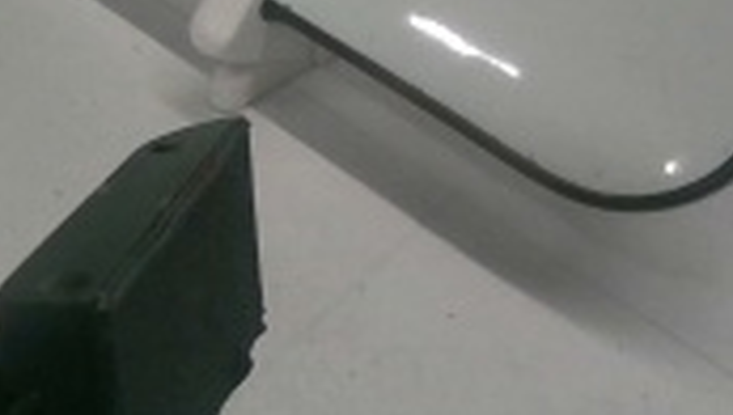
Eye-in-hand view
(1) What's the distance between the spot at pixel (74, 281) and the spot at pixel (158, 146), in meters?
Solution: 0.027m.
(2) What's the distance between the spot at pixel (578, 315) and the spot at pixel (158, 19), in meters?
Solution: 0.134m.
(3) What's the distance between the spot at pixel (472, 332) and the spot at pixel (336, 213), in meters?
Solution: 0.041m.
